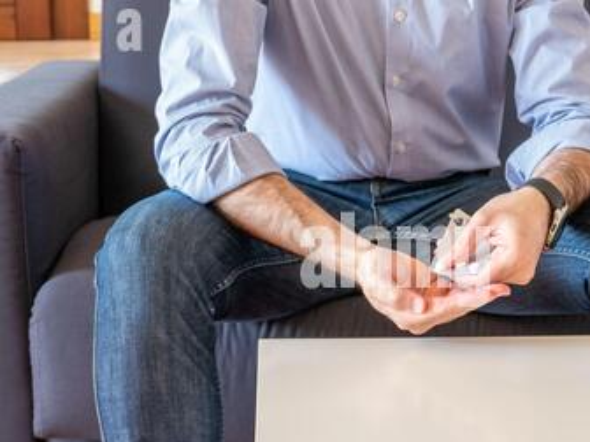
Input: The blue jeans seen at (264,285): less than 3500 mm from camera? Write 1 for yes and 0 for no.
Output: 1
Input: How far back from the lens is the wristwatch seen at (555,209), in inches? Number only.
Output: 88.3
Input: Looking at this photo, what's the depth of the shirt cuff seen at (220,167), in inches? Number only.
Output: 89.6
